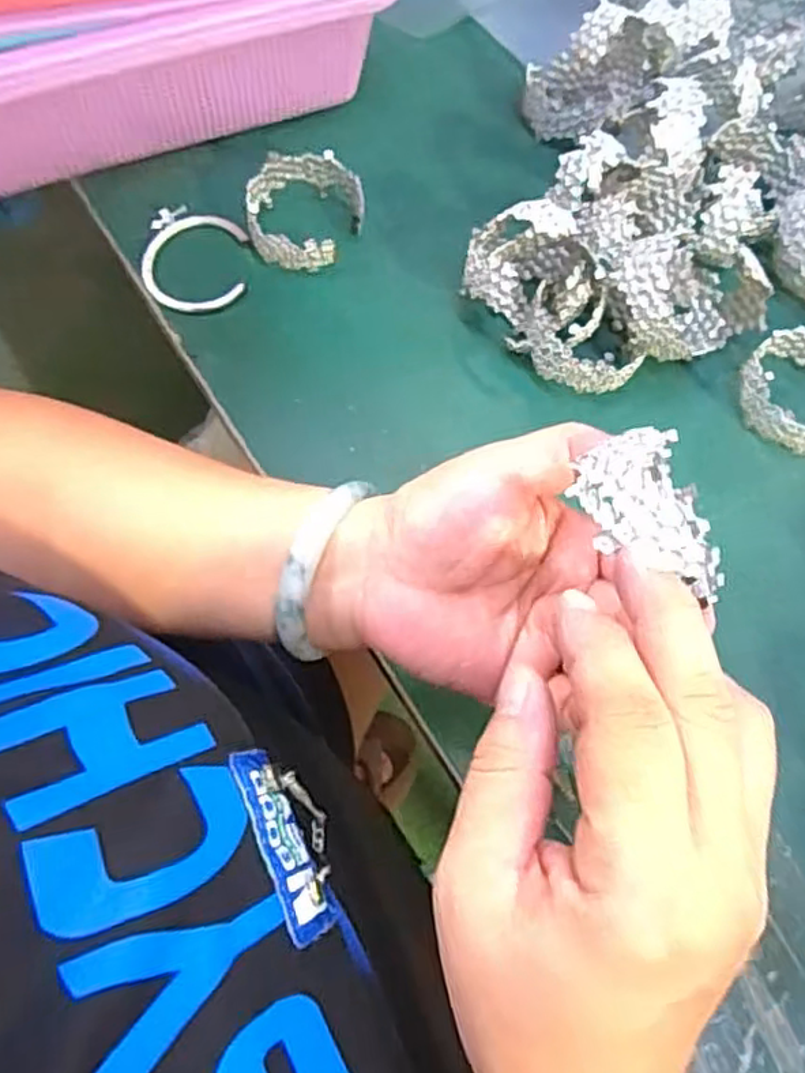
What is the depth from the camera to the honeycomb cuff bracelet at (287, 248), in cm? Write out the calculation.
Edges: (305, 151), (304, 274)
Real span across the view ≈ 6.6 cm
Apparent span = √((305 − 304)² + (274 − 151)²) = 123 px
Focal length ≈ 770 px
Distance = focal length × real span / apparent span = 770 × 6.6 / 123 = 41.3 cm
